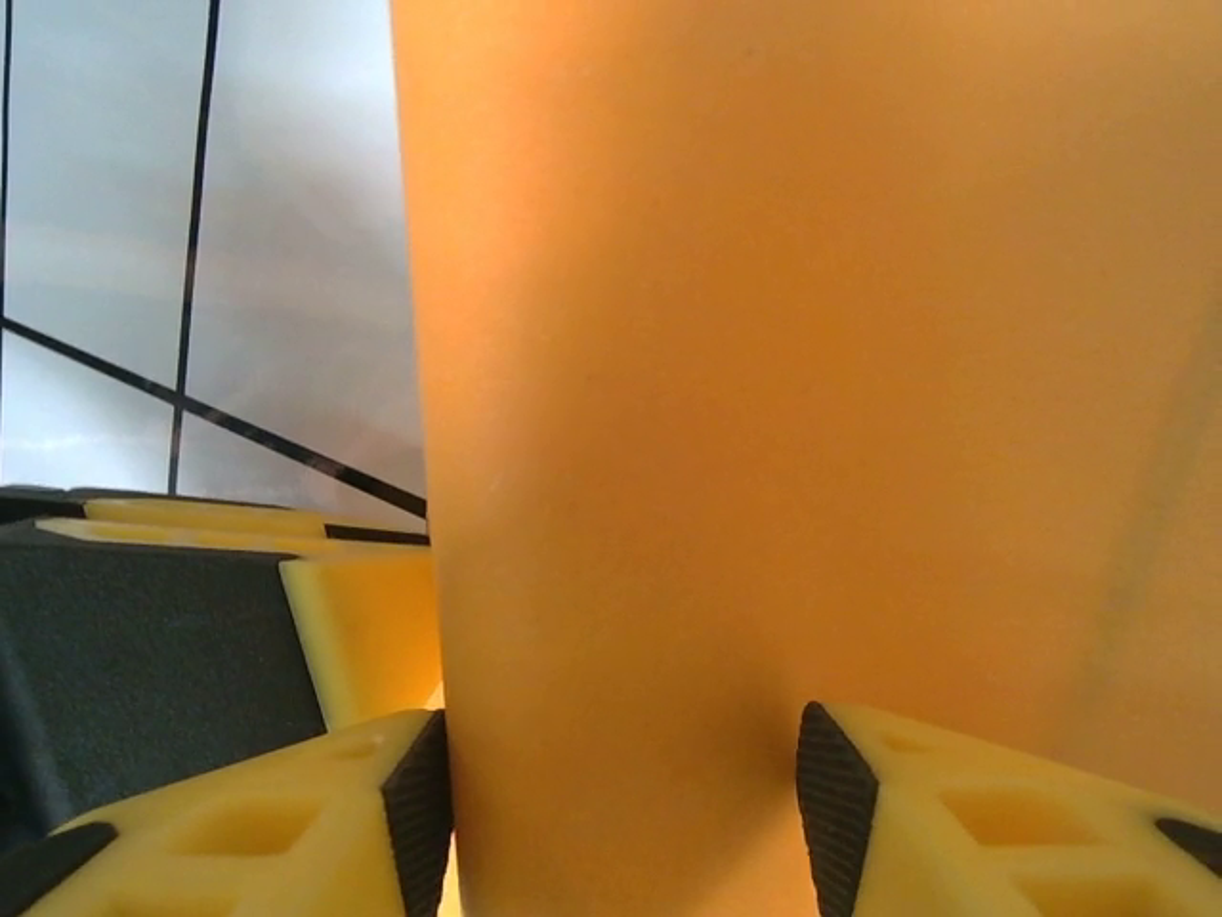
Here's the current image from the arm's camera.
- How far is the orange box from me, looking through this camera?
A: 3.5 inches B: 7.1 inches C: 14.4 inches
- A
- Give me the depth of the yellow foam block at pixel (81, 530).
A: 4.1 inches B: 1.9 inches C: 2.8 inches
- A
